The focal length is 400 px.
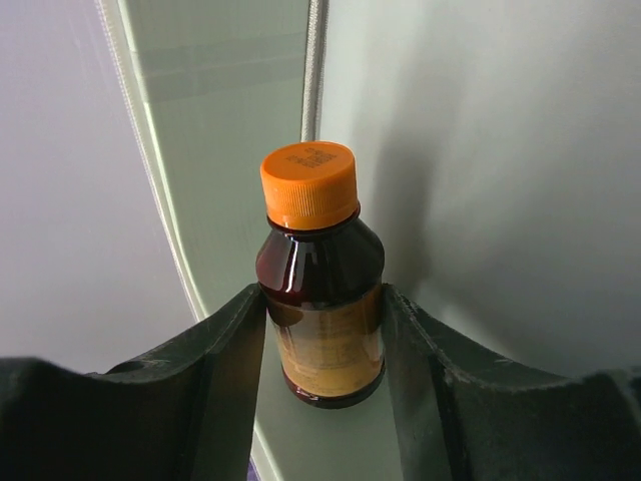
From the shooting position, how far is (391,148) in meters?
0.150

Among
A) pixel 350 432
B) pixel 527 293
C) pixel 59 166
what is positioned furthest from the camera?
pixel 59 166

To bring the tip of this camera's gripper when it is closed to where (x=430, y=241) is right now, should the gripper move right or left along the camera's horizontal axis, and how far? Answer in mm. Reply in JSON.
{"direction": "right", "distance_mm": 39}

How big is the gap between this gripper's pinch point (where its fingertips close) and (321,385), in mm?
35

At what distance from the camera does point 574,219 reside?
96mm

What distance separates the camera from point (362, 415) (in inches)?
6.76

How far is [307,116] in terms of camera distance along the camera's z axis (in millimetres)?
186

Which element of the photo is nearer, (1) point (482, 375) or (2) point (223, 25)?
(1) point (482, 375)

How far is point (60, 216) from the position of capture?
1.035 ft

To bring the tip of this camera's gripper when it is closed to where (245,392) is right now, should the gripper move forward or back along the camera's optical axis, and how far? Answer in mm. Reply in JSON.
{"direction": "back", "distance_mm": 44}

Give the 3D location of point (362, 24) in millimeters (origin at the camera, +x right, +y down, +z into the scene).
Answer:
(12, -81, 143)

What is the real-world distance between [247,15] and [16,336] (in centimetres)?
40.9

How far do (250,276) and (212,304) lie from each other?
0.025m

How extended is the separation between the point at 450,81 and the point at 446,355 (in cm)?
8.0

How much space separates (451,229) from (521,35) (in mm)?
61

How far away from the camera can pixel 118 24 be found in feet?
0.421

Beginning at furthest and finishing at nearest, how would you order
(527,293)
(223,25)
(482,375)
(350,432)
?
(350,432), (223,25), (527,293), (482,375)

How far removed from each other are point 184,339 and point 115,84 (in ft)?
0.803

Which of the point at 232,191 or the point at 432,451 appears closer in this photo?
the point at 432,451

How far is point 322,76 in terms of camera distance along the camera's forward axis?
6.92 inches

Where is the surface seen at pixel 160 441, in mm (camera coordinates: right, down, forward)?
(-25, 29, 58)

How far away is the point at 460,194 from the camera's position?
12.6 cm

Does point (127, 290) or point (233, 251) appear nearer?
point (233, 251)

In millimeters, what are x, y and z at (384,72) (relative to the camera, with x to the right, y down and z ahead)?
(20, -62, 140)

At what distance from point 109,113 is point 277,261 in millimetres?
227

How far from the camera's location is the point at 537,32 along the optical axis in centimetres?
9.0

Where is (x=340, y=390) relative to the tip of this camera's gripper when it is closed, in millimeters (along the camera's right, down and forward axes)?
(6, 38, 4)
